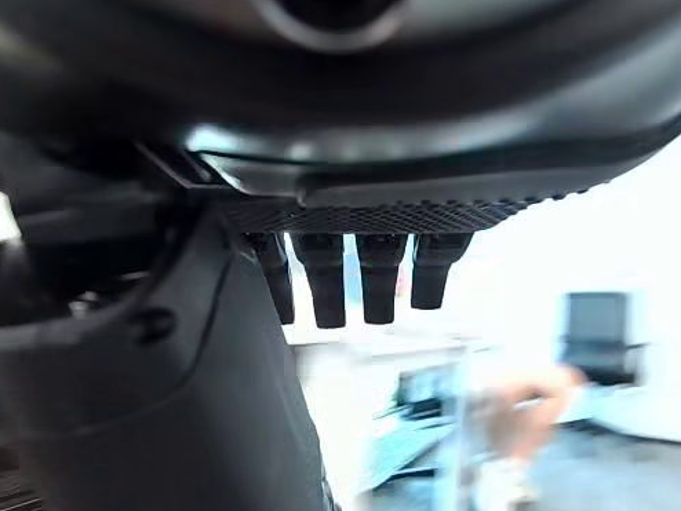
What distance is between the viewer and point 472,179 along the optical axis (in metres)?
0.063

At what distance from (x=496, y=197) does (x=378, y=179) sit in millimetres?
20

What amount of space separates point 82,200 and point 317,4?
3.7 cm

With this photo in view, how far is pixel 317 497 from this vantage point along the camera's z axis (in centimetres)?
7.9

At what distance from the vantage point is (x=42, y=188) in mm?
55

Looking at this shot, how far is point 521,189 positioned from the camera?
2.55 inches

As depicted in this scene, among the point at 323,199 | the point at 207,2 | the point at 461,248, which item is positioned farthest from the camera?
the point at 461,248

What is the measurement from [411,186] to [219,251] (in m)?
0.030

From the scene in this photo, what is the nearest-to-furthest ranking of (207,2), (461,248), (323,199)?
(207,2) < (323,199) < (461,248)

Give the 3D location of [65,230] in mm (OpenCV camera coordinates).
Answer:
(-35, -3, 56)

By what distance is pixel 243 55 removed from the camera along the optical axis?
0.049 meters

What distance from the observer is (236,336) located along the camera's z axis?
62 millimetres

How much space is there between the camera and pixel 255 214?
0.073 meters

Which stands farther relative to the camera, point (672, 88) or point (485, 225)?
point (485, 225)

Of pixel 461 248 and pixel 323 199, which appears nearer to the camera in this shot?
pixel 323 199

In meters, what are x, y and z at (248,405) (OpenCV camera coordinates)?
(-0.014, 0.023, 0.063)

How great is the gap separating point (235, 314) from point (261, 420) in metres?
0.018

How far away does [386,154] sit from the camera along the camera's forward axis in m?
0.059

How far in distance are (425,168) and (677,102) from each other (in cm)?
3.4

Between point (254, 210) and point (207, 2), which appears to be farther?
point (254, 210)

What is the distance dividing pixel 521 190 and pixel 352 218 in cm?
2.9

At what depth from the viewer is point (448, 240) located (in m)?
0.112

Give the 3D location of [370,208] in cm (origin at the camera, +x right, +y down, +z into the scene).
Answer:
(0.5, -0.8, 7.2)
